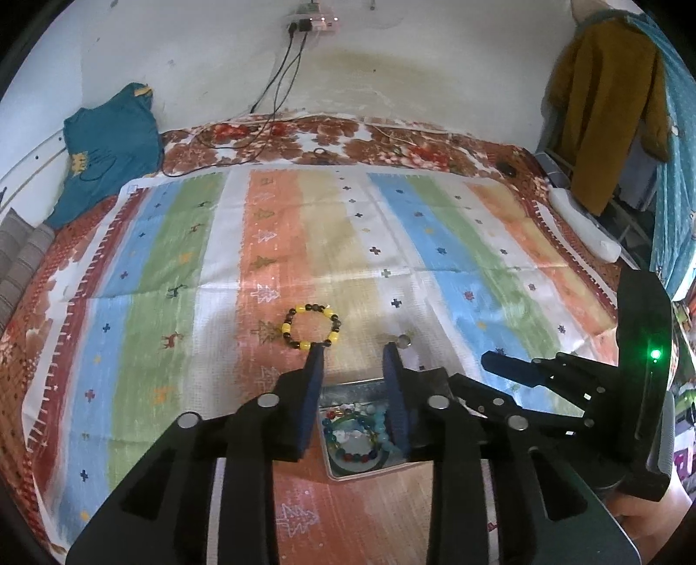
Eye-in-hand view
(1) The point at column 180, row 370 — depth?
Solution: roughly 27.0 cm
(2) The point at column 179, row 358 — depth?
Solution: roughly 27.9 cm
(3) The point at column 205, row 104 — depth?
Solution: roughly 69.8 cm
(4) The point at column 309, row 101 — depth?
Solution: roughly 79.6 cm
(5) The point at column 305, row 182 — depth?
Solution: roughly 60.7 cm
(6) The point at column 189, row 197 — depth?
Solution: roughly 51.0 cm
